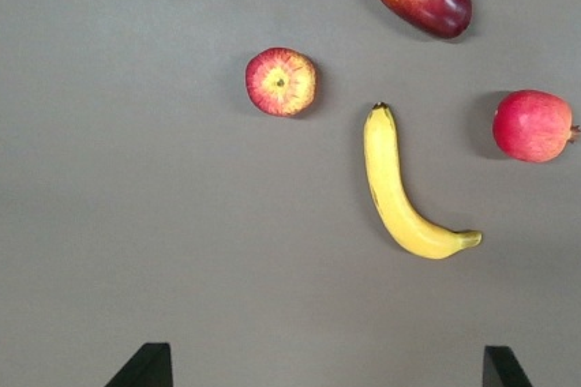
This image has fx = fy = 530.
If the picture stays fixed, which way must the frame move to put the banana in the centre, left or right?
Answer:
Right
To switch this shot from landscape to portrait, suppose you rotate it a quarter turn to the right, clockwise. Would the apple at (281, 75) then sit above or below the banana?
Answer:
Above
